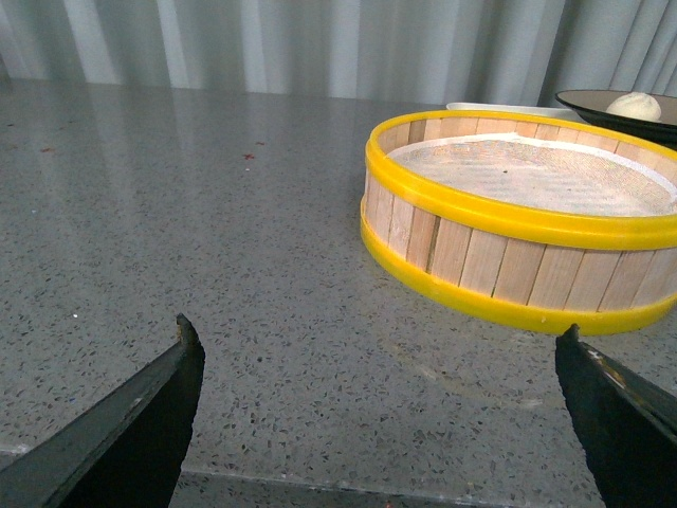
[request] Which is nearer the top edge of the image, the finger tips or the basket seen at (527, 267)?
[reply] the basket seen at (527, 267)
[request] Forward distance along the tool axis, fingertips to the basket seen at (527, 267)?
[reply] approximately 10.0 cm
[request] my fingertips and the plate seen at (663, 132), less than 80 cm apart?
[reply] yes
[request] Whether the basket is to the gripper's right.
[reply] yes
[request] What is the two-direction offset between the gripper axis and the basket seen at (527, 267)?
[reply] 8.5 cm to the right, 3.7 cm down
